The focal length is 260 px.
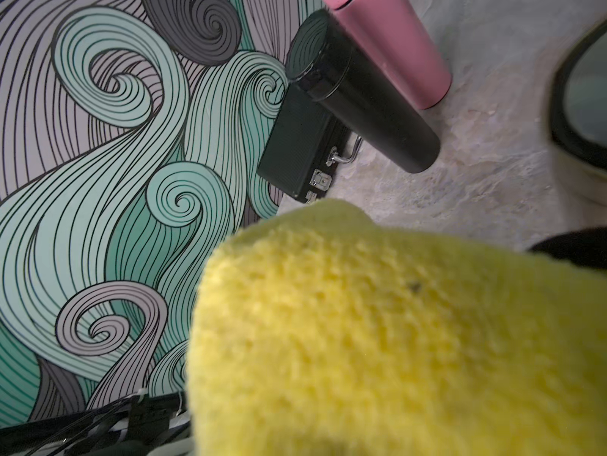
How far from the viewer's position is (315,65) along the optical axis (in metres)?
0.220

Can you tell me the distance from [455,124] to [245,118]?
1.458ft

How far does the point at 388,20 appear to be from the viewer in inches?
10.44

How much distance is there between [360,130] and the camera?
289mm

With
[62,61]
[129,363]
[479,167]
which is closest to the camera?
[479,167]

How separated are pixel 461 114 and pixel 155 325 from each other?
73.9 cm

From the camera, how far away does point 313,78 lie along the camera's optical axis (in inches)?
9.02

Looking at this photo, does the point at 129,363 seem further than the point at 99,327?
Yes

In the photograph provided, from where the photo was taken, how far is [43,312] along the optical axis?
53.3 cm

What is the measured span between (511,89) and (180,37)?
551 mm

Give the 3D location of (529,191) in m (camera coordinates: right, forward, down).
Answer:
(0.249, 0.252, -0.037)

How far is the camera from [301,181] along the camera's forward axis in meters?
0.480

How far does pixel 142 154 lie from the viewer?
528mm

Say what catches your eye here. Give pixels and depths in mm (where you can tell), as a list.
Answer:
- black thermos [365, 103]: 256 mm
- cloth [397, 335]

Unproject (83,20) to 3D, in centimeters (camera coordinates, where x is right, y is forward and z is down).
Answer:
(-33.3, 43.4, -29.6)

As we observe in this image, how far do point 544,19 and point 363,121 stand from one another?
257mm

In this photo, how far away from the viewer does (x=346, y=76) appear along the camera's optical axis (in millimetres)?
232

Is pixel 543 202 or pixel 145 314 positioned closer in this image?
pixel 543 202
